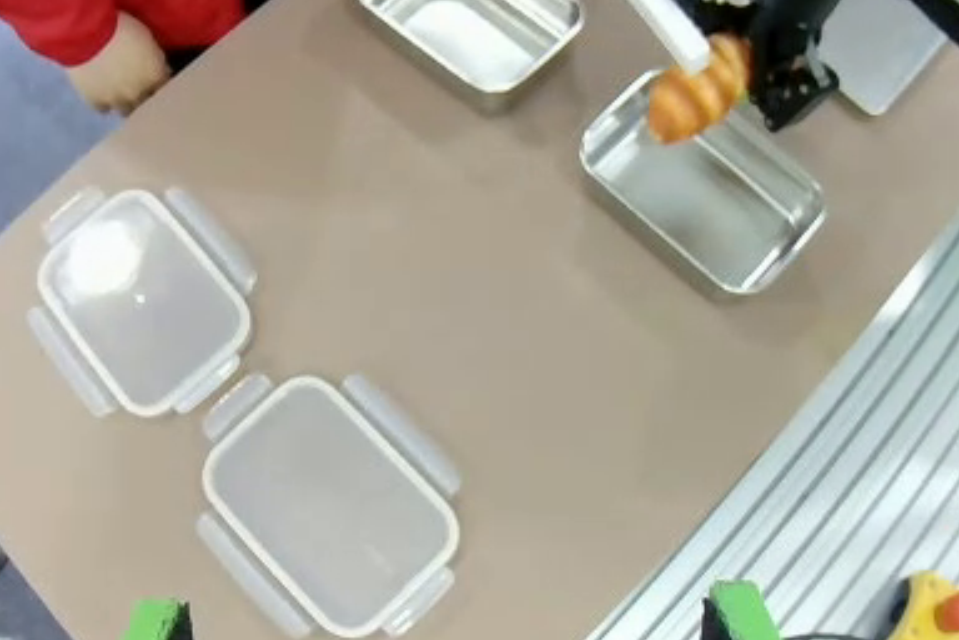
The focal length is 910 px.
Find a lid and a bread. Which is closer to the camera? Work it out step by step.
Lid: pixel (313, 488), depth: about 68.5 cm
Bread: pixel (685, 101), depth: about 55.2 cm
Compare the depths: 55.2 < 68.5
Answer: bread
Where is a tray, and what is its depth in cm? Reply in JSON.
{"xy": [880, 43], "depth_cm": 77.5}
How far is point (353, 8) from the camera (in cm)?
80.1
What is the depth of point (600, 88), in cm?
76.9
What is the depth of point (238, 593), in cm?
66.5
